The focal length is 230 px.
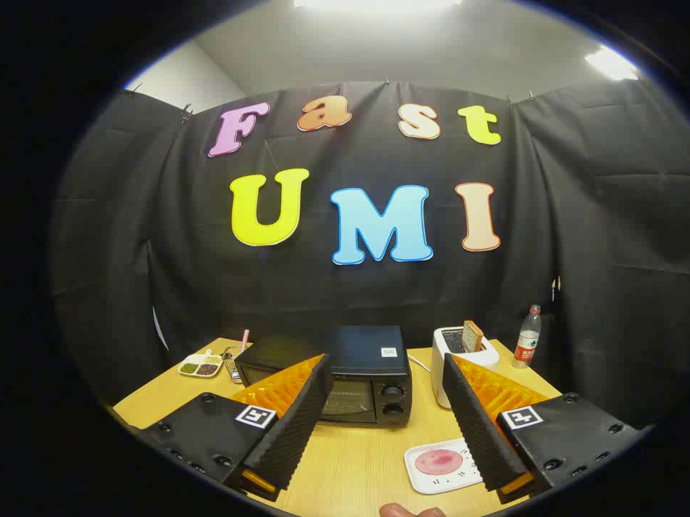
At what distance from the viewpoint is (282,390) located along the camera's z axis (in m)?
0.09

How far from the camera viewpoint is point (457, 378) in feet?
0.32

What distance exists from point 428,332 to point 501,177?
2.466 ft

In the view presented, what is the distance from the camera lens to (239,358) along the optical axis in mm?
361

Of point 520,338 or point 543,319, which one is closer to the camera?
point 520,338

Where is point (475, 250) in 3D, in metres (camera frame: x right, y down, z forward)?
(0.456, -0.033, 0.725)

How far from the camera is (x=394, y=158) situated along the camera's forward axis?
0.76m

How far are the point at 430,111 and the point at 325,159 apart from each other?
20.70 inches

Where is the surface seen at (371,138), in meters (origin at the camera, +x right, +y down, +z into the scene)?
(0.076, -0.523, 0.762)

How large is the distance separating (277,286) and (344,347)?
42.1 cm

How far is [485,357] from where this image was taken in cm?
33.0

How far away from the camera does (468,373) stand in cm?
9.8

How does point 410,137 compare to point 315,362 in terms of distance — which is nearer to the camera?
point 315,362

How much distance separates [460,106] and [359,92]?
46.8cm

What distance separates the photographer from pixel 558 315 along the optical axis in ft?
1.89

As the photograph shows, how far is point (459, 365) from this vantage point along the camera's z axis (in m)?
0.11

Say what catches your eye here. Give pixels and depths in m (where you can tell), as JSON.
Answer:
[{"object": "plate", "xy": [431, 477]}, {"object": "toaster oven", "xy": [359, 384], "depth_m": 0.316}]

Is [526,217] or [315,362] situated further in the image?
[526,217]
